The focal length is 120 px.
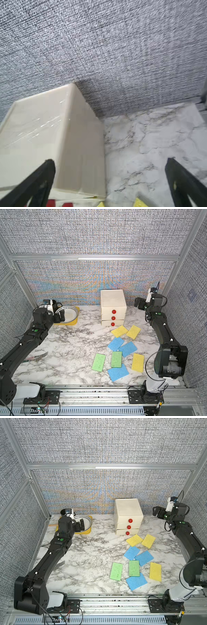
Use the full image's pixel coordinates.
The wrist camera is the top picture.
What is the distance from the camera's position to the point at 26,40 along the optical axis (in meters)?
0.274

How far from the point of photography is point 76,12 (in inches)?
8.76

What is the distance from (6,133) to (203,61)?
492 millimetres

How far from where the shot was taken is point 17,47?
0.289 metres

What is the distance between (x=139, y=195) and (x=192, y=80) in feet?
1.050

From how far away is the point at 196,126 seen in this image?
0.340m

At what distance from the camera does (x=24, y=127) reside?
0.264 meters

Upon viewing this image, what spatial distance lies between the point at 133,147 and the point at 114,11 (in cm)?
34.1

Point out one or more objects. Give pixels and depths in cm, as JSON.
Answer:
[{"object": "drawer", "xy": [35, 143], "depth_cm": 22.3}]

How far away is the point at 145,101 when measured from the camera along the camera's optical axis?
36.3cm

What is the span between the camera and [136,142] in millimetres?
376

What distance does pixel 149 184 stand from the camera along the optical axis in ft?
0.976

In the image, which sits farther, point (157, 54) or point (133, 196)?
point (133, 196)

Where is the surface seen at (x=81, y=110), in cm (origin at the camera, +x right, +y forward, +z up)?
(-5.8, 31.2, -1.7)

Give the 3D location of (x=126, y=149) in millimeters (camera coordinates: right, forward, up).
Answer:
(74, 373, -139)

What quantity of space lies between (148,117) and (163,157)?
0.420ft

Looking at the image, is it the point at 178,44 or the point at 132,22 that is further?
the point at 178,44

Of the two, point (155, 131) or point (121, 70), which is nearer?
point (121, 70)
